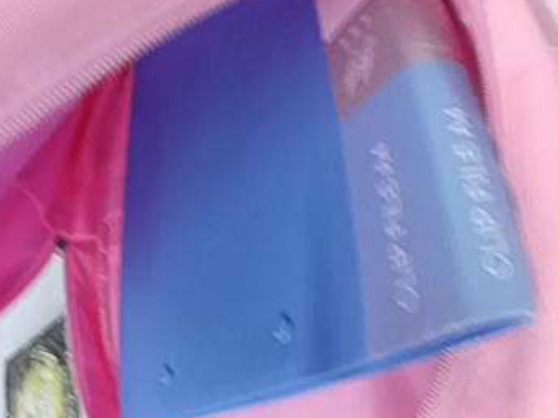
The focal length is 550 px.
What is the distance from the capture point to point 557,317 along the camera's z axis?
0.531ft

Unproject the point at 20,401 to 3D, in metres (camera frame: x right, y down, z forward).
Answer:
(-0.276, 0.209, 0.528)

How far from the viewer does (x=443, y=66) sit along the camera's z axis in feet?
0.600

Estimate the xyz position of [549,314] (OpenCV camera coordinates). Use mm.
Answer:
(87, 33, 162)

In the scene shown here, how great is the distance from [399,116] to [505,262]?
6.0 centimetres

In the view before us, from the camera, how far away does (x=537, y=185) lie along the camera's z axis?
17.1 centimetres

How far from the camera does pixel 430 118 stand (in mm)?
174

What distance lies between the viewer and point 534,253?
166 mm

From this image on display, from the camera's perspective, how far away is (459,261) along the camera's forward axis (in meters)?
0.153

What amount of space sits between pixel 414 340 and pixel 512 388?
4.0 centimetres

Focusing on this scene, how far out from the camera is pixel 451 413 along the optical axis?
16.3cm

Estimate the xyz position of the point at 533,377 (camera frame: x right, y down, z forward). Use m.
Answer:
(0.082, 0.052, 0.160)

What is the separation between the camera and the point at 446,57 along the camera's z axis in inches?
7.28

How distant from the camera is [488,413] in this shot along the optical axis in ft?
0.532
